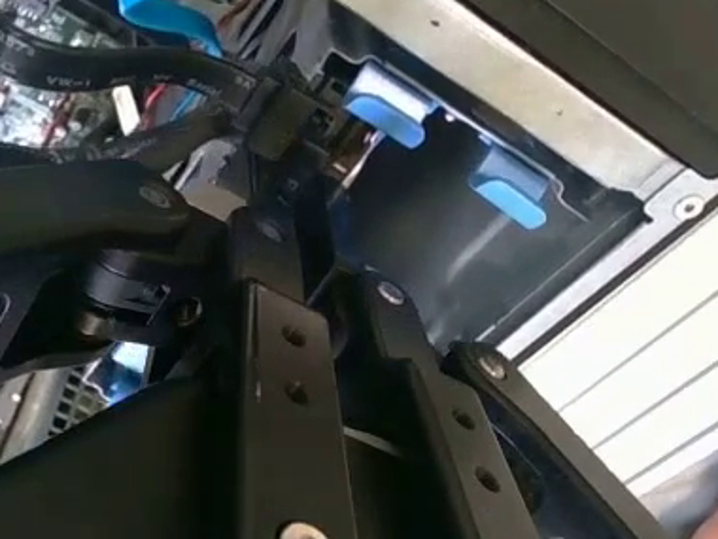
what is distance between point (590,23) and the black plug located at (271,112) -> I get 5.3 centimetres.
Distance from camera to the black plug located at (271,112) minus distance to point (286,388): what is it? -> That's about 4.0 centimetres.
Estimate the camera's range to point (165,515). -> Depth: 7.2 centimetres.
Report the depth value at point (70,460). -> Approximately 7.1 centimetres.
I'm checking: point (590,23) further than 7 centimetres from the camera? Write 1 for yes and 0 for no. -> 1
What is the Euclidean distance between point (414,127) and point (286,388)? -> Just about 7.0 centimetres.
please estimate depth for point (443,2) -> Around 11.9 centimetres.
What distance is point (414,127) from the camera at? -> It's roughly 14.2 centimetres from the lens.
